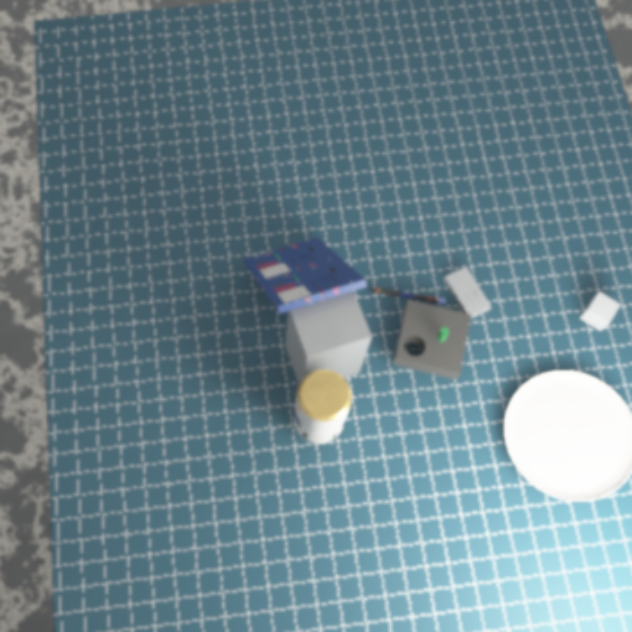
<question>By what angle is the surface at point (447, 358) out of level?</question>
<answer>Roughly 0°.</answer>
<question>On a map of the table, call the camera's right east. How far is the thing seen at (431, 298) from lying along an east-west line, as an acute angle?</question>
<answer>Roughly 9°.</answer>
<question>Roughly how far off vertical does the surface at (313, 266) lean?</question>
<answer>Roughly 42°.</answer>
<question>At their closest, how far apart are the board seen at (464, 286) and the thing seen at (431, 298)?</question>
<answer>Roughly 1.5 cm.</answer>
